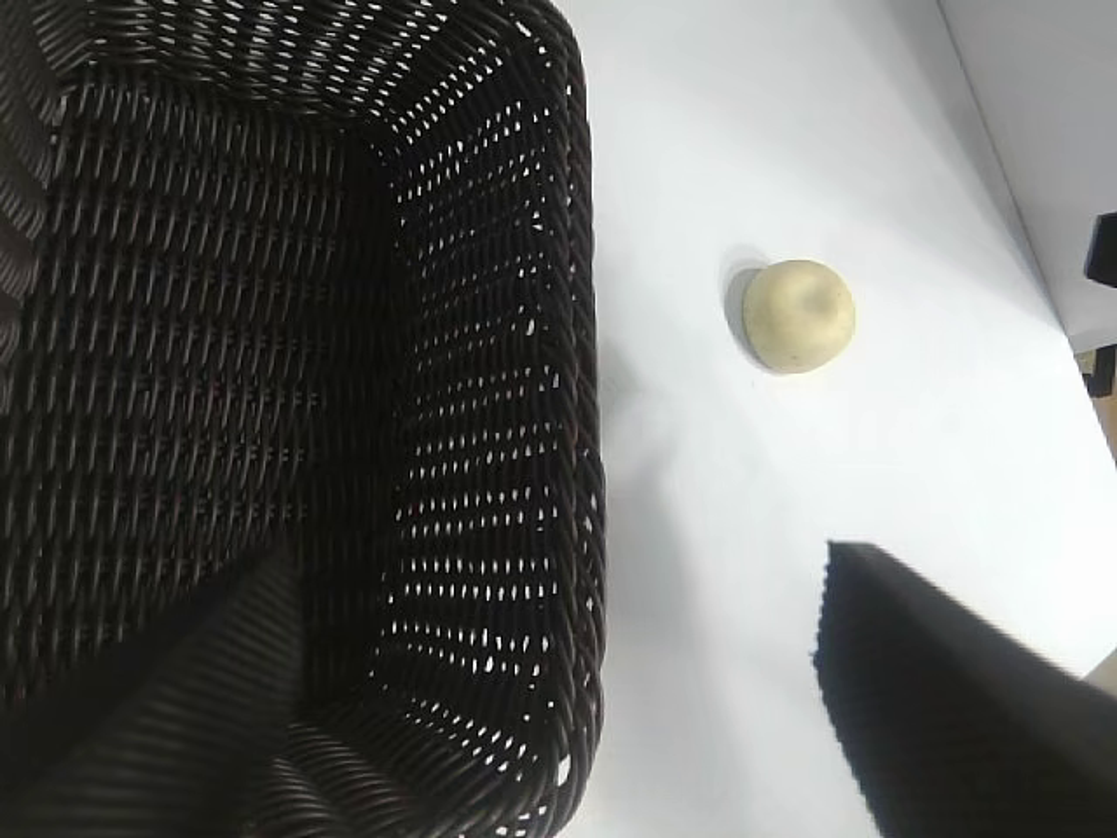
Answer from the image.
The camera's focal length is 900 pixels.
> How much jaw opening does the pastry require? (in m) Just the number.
0.078
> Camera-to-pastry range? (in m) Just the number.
0.612
